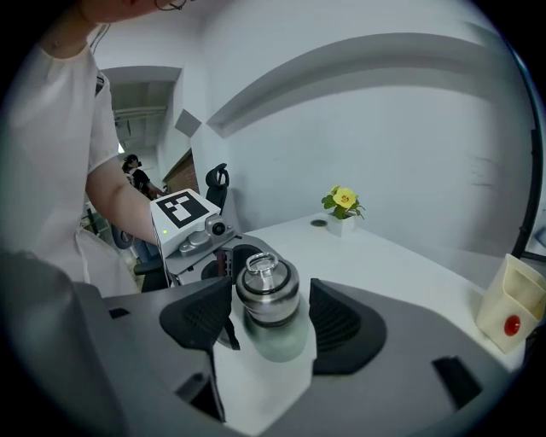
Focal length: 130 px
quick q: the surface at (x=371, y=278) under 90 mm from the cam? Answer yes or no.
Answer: no
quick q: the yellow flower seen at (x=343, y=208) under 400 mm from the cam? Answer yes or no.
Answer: yes
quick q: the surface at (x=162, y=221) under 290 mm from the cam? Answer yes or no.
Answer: yes
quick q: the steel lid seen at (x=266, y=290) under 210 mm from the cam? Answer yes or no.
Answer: yes
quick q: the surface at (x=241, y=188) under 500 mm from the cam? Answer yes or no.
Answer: no
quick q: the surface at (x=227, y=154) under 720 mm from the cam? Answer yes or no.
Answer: no
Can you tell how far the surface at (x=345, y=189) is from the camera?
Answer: 330 mm
